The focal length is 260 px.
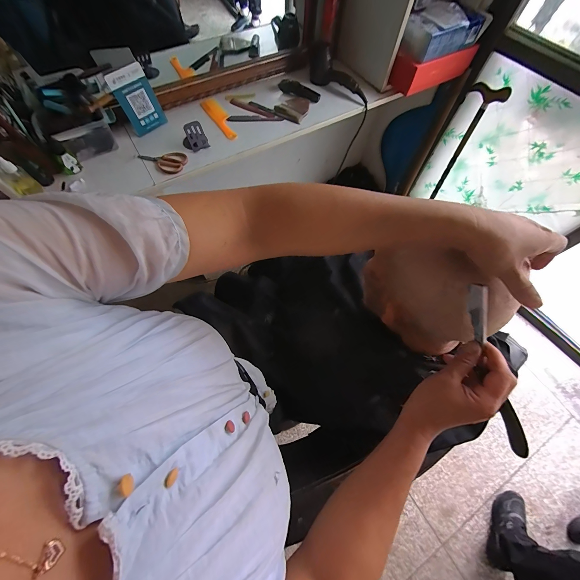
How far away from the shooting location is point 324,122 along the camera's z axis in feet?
3.254

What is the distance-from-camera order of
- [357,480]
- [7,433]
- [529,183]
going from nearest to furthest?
[7,433] < [357,480] < [529,183]

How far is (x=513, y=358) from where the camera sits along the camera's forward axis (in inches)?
19.80

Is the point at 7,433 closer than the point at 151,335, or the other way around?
the point at 7,433

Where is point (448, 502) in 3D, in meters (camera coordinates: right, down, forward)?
(0.662, 0.888, 1.087)

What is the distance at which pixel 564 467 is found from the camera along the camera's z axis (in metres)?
1.152

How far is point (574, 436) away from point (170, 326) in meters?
1.836

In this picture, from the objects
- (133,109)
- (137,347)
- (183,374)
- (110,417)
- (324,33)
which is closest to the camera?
(110,417)

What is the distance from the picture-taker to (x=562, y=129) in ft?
3.212

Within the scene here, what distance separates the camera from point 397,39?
0.882 m

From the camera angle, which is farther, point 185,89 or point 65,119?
point 185,89

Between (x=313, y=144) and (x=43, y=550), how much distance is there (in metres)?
1.194

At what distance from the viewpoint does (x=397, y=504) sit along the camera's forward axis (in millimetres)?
272

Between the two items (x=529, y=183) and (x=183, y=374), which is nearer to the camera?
(x=183, y=374)

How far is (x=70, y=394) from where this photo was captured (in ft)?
0.494

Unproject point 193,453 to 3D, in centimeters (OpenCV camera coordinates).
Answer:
(-7.0, 11.8, 18.7)

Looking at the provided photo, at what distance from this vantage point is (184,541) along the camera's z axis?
0.160 m

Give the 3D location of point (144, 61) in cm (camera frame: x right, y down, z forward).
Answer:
(-55.9, -87.9, 99.8)

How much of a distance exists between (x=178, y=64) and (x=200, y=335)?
4.139 feet

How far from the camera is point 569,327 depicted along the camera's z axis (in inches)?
56.23

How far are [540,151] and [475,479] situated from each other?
1.407m

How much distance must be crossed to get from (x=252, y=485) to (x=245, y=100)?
4.173 feet

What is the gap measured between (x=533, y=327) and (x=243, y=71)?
6.333 feet
